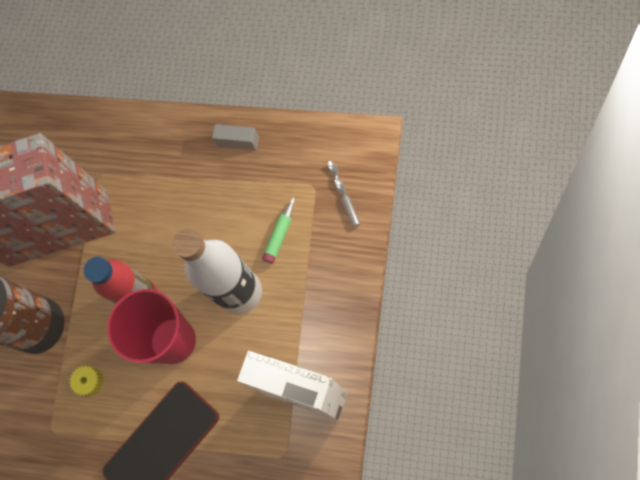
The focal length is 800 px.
Input: For this photo, is the block seen at (235,137) or the spot at pixel (246,36) closer to the camera?
A) the spot at pixel (246,36) B) the block seen at (235,137)
Output: B
Input: Find the distance between the spot at pixel (246,36) and the phone seen at (164,437).
A) 81.9 cm B) 224.7 cm C) 135.7 cm D) 49.5 cm
Output: C
Input: How much distance separates the camera from the phone seen at (164,437)?
A) 49.7 cm B) 98.8 cm
Output: B
Input: From this vantage point, how far off is the spot at pixel (338,353)?
A) 46.7 cm B) 99.9 cm
Output: B
Input: Is the gear seen at (86,381) in excess of 200 cm from the lens?
A) No B) Yes
Output: A
Input: Give me the direct distance from the gear seen at (86,381) to the block seen at (235,137).
A) 37.0 cm B) 24.1 cm
Output: A
